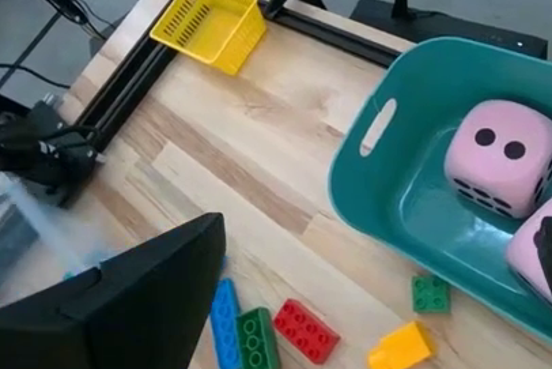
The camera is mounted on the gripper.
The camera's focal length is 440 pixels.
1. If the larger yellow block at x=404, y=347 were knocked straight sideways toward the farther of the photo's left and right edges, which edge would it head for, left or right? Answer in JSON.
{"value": "left"}
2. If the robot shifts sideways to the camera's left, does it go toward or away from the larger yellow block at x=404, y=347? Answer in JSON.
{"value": "away from"}
